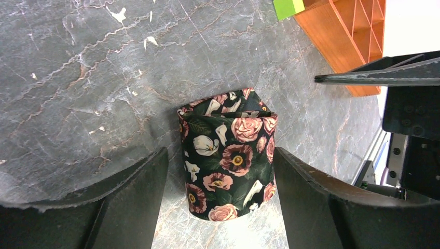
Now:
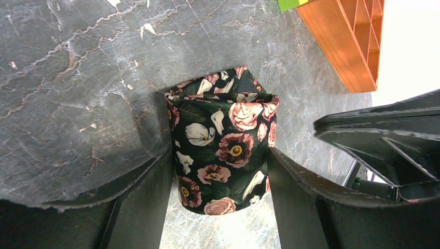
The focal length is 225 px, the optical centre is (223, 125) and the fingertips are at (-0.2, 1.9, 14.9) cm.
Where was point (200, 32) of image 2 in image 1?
[199, 42]
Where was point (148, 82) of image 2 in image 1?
[151, 88]
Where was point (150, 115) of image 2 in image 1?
[153, 119]
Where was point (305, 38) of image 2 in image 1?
[305, 44]
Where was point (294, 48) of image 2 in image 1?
[294, 54]
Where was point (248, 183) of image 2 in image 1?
[248, 191]
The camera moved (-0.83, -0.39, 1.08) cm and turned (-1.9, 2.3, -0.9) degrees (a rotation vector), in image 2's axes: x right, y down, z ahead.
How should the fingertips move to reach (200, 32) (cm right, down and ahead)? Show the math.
Same point in image 1: (199, 42)
Lens distortion: small
Corrected for the turn = (199, 42) rotated by (1.9, -2.3, 0.9) degrees = (191, 33)
Parallax in x = 191 - 200 = -9 px, too small to triangulate
Estimated depth ≈ 17.8 cm
Right of the camera = (x - centre x) · depth / focal length = (200 - 223) · 17.8 / 225 = -1.8 cm
Down from the camera = (y - centre y) · depth / focal length = (32 - 125) · 17.8 / 225 = -7.4 cm
Offset = (right, down, depth) - fingertips = (-1.8, -7.4, 17.8) - (-0.2, 1.9, 14.9) = (-1.6, -9.3, 2.9) cm
Between the fingers? no
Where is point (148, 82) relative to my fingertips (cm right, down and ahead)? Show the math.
Same point in image 1: (151, 88)
Lens distortion: small
Corrected for the turn = (151, 88) rotated by (1.9, -2.3, 0.9) degrees = (141, 78)
Parallax in x = 141 - 148 = -7 px, too small to triangulate
Estimated depth ≈ 14.7 cm
Right of the camera = (x - centre x) · depth / focal length = (148 - 223) · 14.7 / 225 = -4.9 cm
Down from the camera = (y - centre y) · depth / focal length = (82 - 125) · 14.7 / 225 = -2.8 cm
Offset = (right, down, depth) - fingertips = (-4.9, -2.8, 14.7) - (-0.2, 1.9, 14.9) = (-4.7, -4.7, -0.2) cm
Between the fingers? no
